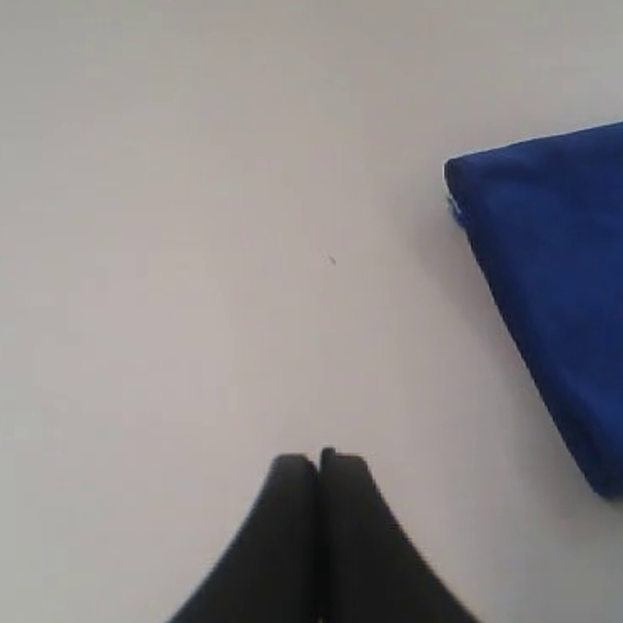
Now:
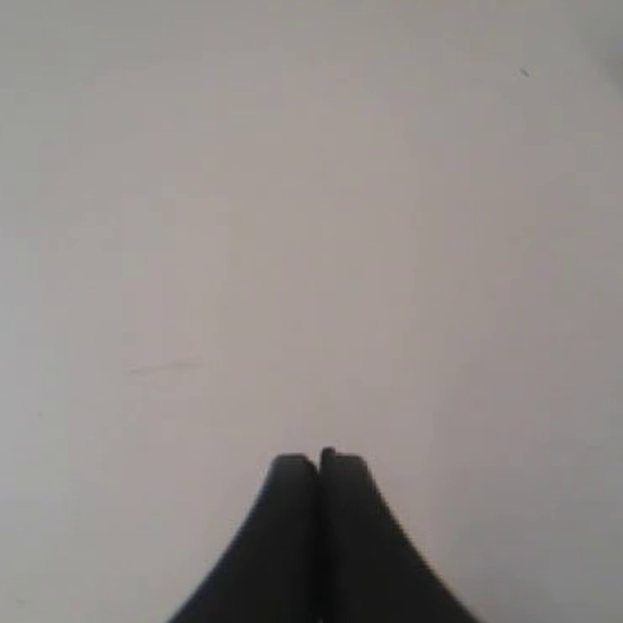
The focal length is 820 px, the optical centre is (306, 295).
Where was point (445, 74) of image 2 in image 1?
[257, 277]
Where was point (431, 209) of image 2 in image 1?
[263, 473]
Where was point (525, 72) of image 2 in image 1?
[334, 263]
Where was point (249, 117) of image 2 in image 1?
[65, 374]
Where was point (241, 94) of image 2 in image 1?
[52, 341]
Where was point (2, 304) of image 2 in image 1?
out of view
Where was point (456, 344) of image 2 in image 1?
out of view
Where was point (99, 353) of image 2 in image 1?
out of view
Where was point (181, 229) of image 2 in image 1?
[14, 554]
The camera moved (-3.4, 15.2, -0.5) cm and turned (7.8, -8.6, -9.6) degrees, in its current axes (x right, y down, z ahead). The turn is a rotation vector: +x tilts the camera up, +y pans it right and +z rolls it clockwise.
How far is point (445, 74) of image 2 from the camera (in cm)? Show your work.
Same point in image 1: (257, 277)
Lens distortion: small
With the camera's turn undone = (257, 277) rotated by (-7.8, 8.6, 9.6) degrees = (374, 391)
Disparity in y = 391 - 74 = 317 px
Pixels from centre = 391 - 295 = 96 px
Depth = (focal length · move down - pixels from centre · move ahead) / disparity = (820 · 15.2 - 96 · (-0.5)) / 317 = (12464 - (-48)) / 317 = 12512 / 317 = 39.5 cm
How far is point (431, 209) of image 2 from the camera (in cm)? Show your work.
Same point in image 1: (263, 473)
Lens distortion: small
With the camera's turn undone = (263, 473) rotated by (-7.8, 8.6, 9.6) degrees = (347, 594)
Disparity in y = 594 - 209 = 385 px
Pixels from centre = 594 - 295 = 299 px
Depth = (focal length · move down - pixels from centre · move ahead) / disparity = (820 · 15.2 - 299 · (-0.5)) / 385 = (12464 - (-149.5)) / 385 = 12613.5 / 385 = 32.8 cm
